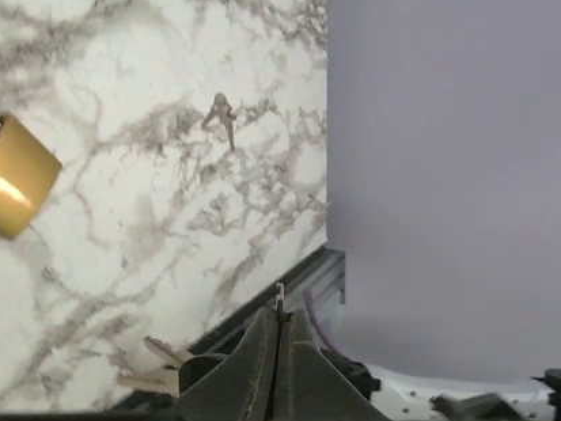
> what is distance of the spot at column 53, row 40 to the camera
The camera is 33.7 centimetres from the spot at column 53, row 40.
> Quick one: depth of the spot at column 95, row 49?
36.8 centimetres from the camera.
> I'd like the distance from the camera to the spot at column 60, row 215.
The depth is 35.2 centimetres.
> How far from the spot at column 95, row 49 is the spot at column 151, row 323?
Just about 21.6 centimetres.
> What's the distance to the spot at column 34, row 405 from the camera position?
Looks like 34.3 centimetres.
